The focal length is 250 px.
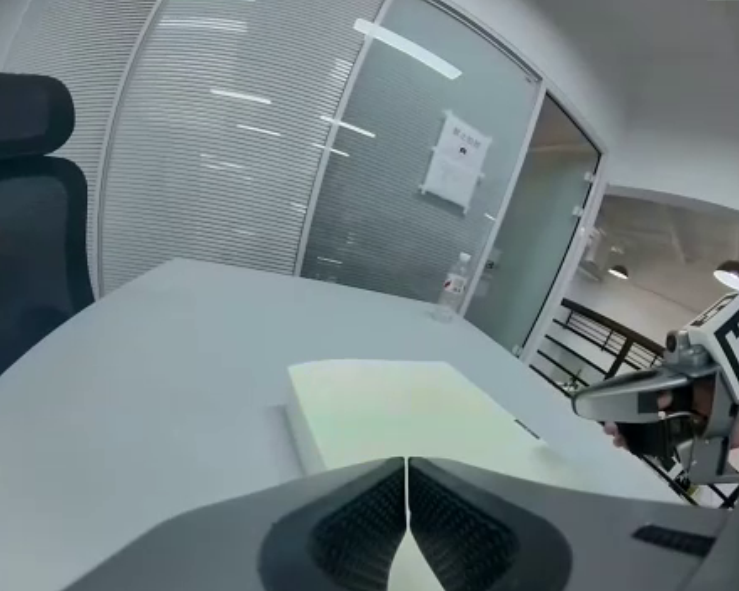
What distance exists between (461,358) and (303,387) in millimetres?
416

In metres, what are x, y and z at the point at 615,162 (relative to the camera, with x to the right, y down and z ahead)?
(2.135, -1.330, 1.574)

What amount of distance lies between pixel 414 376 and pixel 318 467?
0.17 metres

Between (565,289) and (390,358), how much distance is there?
2.13 metres

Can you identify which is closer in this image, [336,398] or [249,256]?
[336,398]

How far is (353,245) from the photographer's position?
53.06 inches

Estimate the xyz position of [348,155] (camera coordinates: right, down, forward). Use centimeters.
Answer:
(-11.4, -68.4, 119.6)

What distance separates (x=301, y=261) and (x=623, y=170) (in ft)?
8.90

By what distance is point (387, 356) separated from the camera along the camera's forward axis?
18.28 inches

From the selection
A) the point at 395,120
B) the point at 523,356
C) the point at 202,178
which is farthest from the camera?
the point at 523,356

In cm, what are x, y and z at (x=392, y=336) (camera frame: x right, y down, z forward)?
(5.0, 9.3, 56.4)

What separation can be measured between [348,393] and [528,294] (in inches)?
85.94

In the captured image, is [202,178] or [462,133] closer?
[202,178]

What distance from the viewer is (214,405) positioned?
0.801 ft

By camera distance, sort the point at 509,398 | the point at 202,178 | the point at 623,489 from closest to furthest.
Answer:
the point at 623,489 < the point at 509,398 < the point at 202,178

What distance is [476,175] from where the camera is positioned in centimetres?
136.6

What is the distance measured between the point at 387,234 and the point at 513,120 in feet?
3.62

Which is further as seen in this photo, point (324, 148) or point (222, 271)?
point (324, 148)

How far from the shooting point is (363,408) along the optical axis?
22.5cm

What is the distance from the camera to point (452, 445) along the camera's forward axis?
196 millimetres

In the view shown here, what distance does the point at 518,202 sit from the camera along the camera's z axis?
1628 mm

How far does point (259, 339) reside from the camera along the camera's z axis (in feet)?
1.32

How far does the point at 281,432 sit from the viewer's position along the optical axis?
0.775ft
